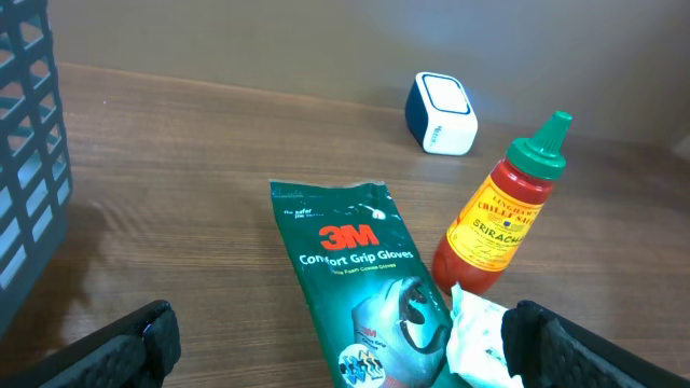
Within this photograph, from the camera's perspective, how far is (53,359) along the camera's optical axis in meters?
0.06

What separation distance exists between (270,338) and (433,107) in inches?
16.08

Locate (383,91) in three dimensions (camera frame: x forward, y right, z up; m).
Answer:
(0.638, 0.069, 0.189)

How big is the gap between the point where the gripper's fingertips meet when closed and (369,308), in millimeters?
189

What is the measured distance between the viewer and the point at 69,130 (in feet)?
1.28

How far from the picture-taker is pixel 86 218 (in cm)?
30.6

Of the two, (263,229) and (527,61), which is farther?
(527,61)

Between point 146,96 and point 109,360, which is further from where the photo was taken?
point 146,96

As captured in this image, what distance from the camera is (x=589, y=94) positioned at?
0.73 m

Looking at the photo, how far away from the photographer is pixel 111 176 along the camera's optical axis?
0.35m

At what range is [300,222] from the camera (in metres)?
0.33

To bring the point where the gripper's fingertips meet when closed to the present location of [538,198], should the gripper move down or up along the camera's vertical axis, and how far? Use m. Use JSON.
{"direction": "up", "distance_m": 0.031}

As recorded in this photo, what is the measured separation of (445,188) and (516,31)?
34.9 centimetres

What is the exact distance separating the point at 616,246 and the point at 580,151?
318mm

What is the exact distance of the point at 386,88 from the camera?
636 mm

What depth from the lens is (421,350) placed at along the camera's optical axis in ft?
0.85

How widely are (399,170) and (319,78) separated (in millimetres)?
234

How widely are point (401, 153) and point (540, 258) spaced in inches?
9.21

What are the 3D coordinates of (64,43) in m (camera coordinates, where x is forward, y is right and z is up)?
(0.498, -0.405, 0.218)

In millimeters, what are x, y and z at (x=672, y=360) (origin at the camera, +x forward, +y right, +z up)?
(335, 315, -160)

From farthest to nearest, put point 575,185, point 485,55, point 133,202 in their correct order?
point 485,55 → point 575,185 → point 133,202

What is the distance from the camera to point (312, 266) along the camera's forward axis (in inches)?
11.59

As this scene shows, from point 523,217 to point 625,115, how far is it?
72.9 centimetres

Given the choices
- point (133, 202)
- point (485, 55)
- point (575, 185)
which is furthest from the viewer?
point (485, 55)

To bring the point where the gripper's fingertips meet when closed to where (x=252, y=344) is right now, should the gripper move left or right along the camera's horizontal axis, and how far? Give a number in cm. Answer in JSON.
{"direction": "left", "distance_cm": 6.7}

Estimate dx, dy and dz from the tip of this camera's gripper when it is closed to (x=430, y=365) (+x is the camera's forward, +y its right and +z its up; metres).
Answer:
(0.156, 0.062, -0.090)

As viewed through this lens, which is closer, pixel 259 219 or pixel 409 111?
pixel 259 219
